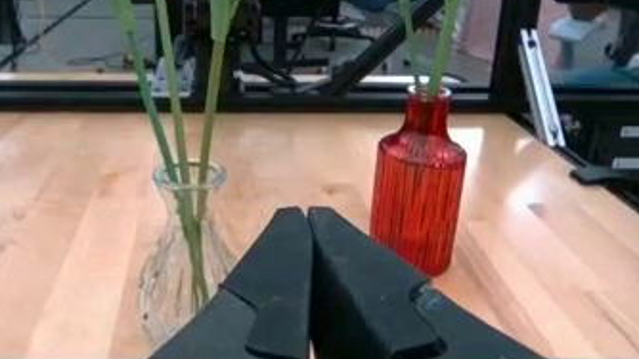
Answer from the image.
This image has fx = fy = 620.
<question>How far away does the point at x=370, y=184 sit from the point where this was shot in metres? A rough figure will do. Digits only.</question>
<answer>0.59</answer>
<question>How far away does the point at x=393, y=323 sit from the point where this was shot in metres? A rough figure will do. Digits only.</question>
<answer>0.07</answer>
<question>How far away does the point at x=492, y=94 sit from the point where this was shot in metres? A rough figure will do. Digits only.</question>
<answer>0.79</answer>
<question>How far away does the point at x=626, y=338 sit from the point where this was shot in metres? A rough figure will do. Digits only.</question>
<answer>0.40</answer>
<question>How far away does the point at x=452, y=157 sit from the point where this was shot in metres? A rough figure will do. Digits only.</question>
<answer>0.42</answer>
